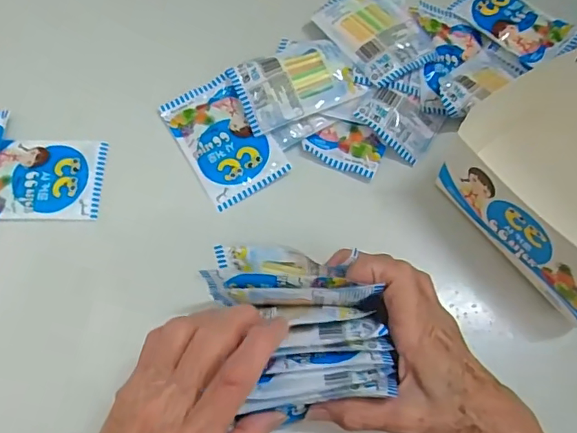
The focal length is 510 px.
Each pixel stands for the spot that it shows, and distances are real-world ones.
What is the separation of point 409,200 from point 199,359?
0.669ft

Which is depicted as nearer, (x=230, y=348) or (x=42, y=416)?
(x=230, y=348)

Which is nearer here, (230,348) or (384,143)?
(230,348)

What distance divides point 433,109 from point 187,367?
0.273m

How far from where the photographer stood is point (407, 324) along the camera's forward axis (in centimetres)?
29.3

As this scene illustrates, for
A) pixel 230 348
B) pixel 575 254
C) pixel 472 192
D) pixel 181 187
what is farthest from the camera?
pixel 181 187

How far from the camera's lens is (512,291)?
1.217 ft

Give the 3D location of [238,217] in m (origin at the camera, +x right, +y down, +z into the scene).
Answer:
(-0.038, 0.001, 0.390)

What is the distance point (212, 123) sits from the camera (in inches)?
16.00

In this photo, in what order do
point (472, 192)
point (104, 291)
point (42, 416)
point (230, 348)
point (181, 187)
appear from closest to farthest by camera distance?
1. point (230, 348)
2. point (472, 192)
3. point (42, 416)
4. point (104, 291)
5. point (181, 187)

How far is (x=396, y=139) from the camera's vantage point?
393mm

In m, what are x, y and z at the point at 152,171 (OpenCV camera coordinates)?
(-0.124, -0.041, 0.470)

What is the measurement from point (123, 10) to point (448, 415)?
46.1cm

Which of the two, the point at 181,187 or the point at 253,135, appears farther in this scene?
the point at 181,187

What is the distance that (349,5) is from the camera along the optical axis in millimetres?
429

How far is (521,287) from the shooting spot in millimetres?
364

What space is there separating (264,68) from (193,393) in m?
0.256

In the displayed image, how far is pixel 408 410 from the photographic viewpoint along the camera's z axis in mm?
288

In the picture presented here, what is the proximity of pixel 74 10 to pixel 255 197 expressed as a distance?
28.2cm

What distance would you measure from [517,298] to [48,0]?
0.497m

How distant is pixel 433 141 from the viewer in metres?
0.399

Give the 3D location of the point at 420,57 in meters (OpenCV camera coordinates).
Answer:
(0.107, -0.129, 0.406)

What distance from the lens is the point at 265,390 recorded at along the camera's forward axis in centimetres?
28.9
